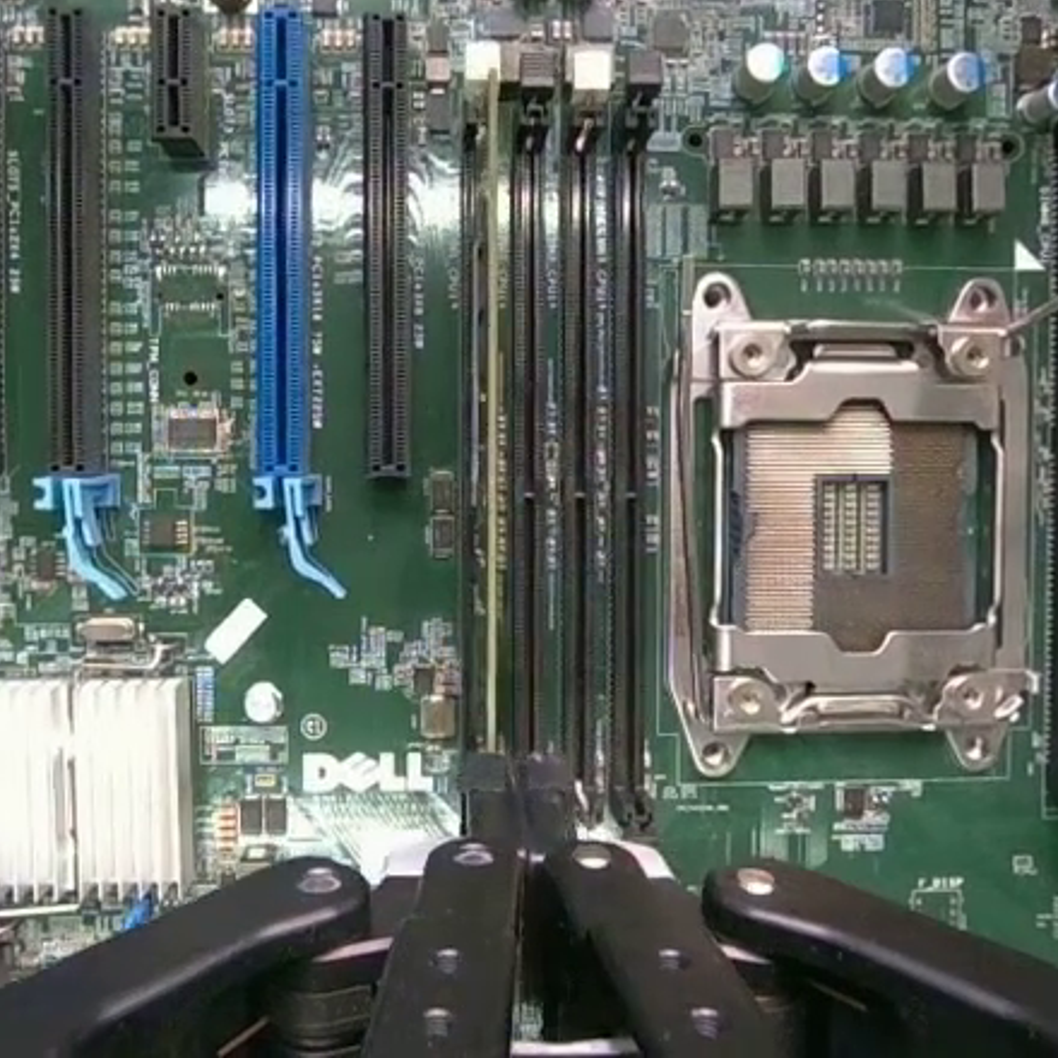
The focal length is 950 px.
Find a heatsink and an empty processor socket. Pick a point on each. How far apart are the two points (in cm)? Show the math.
Heatsink: pixel (70, 782), depth ≈ 18.4 cm
Empty processor socket: pixel (847, 525), depth ≈ 19.5 cm
Gap across the image ≈ 16.4 cm
Depth gap = 19.5 − 18.4 = 1.1 cm
Straight-line distance = √(gap across the image² + depth gap²) = √(16.4² + 1.1²) = 16.4 cm
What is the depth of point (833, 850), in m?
0.198
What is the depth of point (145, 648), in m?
0.191
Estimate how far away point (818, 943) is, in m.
0.092
